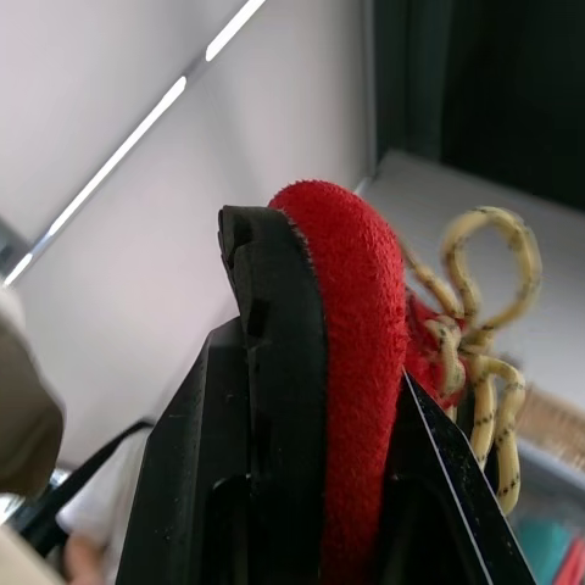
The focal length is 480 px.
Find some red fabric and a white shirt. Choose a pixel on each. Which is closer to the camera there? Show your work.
Red fabric: pixel (352, 244), depth ≈ 6.5 cm
White shirt: pixel (98, 512), depth ≈ 99.9 cm
Compare the depths: 6.5 < 99.9
Closer: red fabric
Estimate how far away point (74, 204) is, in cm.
115.9
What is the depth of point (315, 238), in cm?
6.8
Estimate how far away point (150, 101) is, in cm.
120.8
